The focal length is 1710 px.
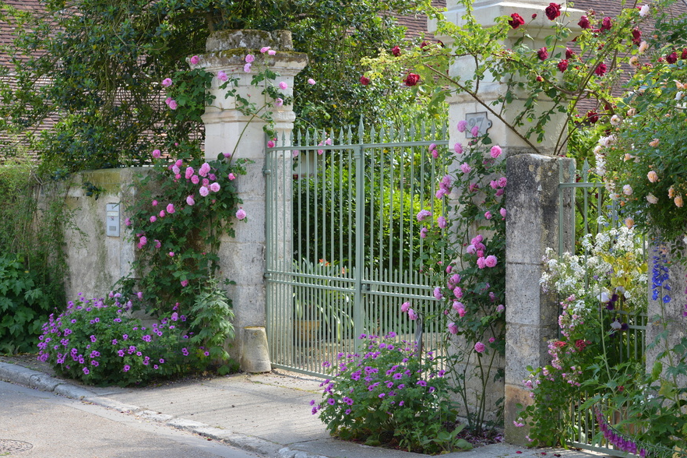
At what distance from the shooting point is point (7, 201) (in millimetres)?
20240

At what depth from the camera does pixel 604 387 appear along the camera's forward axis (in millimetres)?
9927

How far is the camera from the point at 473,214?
1188 centimetres

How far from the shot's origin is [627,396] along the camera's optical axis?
9427mm

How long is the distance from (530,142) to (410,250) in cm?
161

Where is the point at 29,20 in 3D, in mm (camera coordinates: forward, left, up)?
(19085, 3495, 2323)

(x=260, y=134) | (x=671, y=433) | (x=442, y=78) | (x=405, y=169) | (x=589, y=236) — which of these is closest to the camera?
(x=671, y=433)

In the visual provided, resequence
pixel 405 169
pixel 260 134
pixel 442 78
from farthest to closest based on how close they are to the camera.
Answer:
pixel 405 169 → pixel 260 134 → pixel 442 78

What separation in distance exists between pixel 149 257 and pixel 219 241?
2.48ft

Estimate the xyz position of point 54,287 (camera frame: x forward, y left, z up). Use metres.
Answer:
(19.10, 3.22, -0.66)

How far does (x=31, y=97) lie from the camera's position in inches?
745

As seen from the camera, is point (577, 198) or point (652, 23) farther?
point (652, 23)

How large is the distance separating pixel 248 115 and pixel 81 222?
3.17 meters

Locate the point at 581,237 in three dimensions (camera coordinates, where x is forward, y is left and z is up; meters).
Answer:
(11.79, -1.64, -0.06)

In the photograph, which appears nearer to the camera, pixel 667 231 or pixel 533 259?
pixel 667 231

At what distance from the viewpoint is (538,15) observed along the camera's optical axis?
1177 cm

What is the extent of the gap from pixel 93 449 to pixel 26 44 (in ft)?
28.1

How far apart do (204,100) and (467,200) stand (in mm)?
5138

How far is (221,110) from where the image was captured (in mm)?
16268

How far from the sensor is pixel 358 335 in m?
14.2

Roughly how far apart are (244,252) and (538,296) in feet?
19.7

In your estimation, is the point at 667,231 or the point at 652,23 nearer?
the point at 667,231

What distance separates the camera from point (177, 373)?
51.6ft
